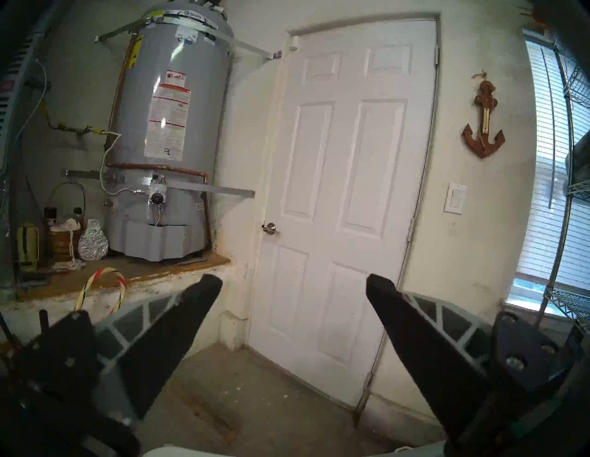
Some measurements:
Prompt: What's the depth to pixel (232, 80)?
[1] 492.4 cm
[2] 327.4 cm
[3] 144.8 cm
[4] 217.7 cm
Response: [3] 144.8 cm

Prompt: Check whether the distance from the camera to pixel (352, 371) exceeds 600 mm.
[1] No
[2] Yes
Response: [2] Yes

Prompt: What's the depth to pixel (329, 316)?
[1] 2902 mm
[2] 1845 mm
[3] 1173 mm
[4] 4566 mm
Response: [3] 1173 mm

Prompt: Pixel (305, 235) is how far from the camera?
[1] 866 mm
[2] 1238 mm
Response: [2] 1238 mm

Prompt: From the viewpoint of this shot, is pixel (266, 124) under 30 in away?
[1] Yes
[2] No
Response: [2] No

